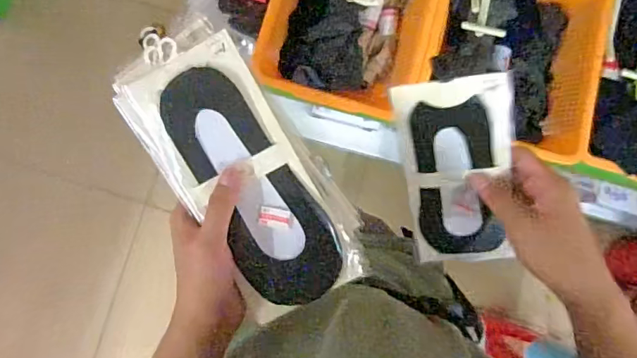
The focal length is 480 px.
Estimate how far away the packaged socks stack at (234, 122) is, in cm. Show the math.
Opposite edges: (147, 27), (323, 296)
Physical span ≈ 25.9 cm
Span in the image = √((323 - 147)² + (296 - 27)²) = 321 px
Depth = focal length · physical span / span in the image = 480 · 25.9 / 321 = 38.7 cm
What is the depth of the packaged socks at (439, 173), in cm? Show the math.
Opposite edges: (452, 79), (452, 261)
Physical span ≈ 17.1 cm
Span in the image = 261 - 79 = 182 px
Depth = focal length · physical span / span in the image = 480 · 17.1 / 182 = 45.1 cm
